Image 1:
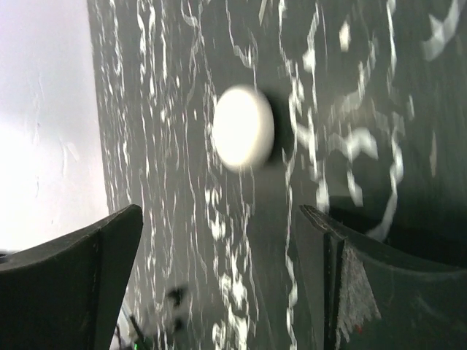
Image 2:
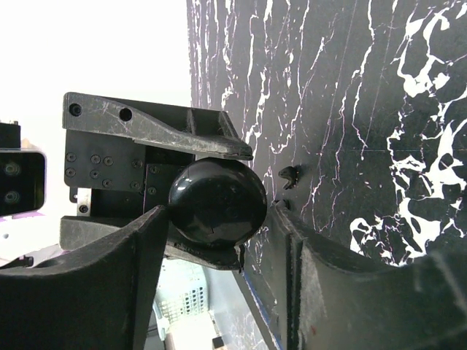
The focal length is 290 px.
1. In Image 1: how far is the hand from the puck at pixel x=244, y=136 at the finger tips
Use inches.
1.9
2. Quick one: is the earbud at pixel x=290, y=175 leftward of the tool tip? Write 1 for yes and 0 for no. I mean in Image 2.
0
